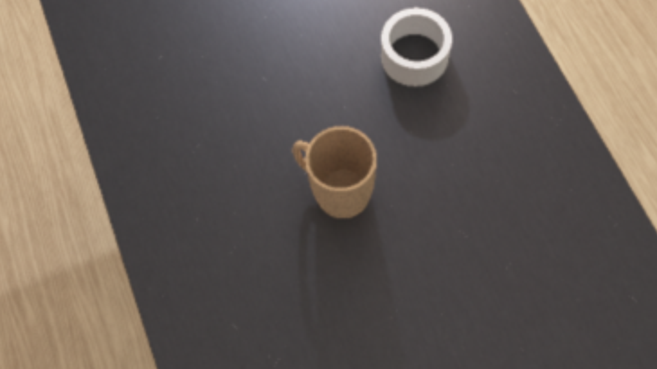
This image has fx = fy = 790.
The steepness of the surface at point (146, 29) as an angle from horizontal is 0°.
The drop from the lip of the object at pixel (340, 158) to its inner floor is 10.9 cm.
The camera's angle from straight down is 23°.
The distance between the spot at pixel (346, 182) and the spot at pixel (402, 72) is 17.2 cm.
